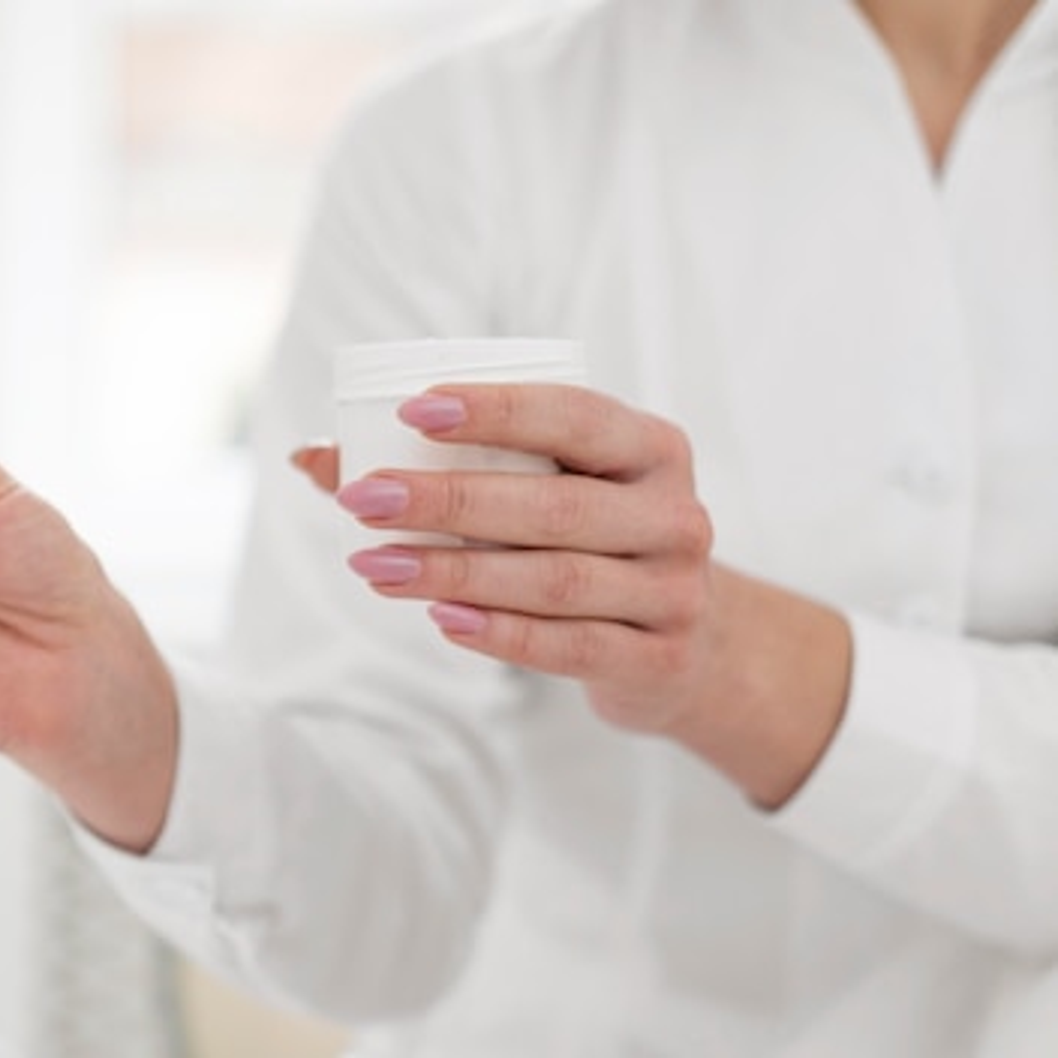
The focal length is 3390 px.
Along its longest axis, the jar lid measures 79 millimetres.
A gripper closing on the white jar needs an opening of about 86 millimetres.
From the lens, the jar lid is about 1099 millimetres away.
